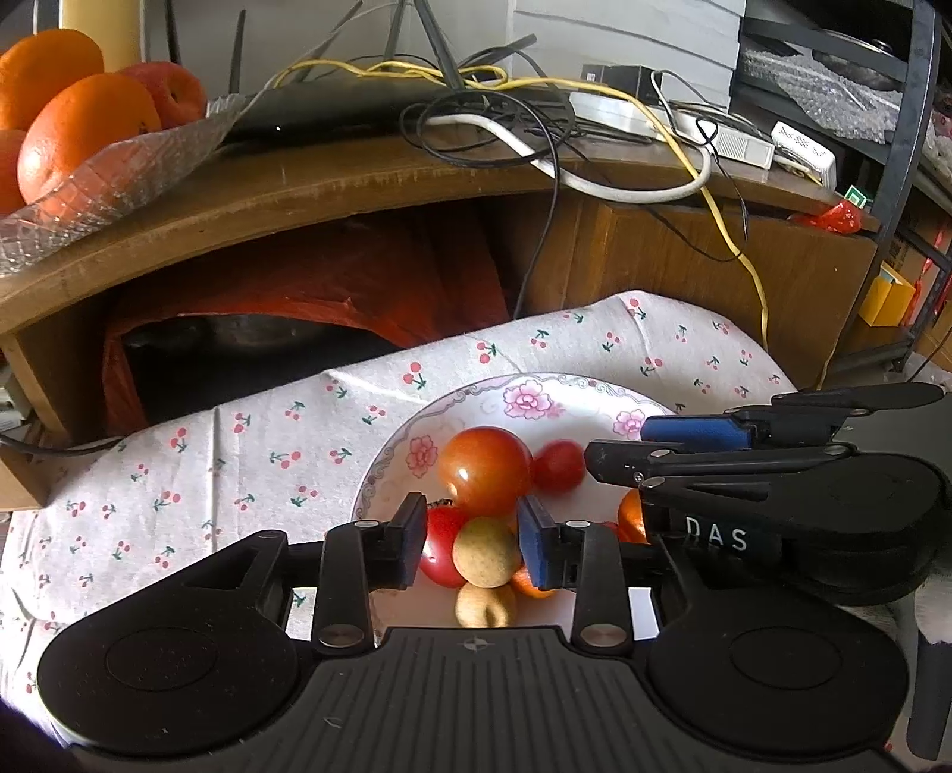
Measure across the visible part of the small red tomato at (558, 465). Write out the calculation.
True span ≈ 2.8 cm
Edge pixels: (558, 439), (558, 496)
Span in pixels = 496 - 439 = 57 px
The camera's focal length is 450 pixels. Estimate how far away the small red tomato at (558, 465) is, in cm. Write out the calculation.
Distance from the camera = focal length · true span / span in pixels = 450 · 2.8 / 57 = 22.1 cm
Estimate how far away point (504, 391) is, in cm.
23.6
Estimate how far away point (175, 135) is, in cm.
13.7
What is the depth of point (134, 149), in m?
0.120
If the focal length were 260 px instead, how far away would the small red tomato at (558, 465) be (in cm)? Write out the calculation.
Distance from the camera = focal length · true span / span in pixels = 260 · 2.8 / 57 = 12.8 cm
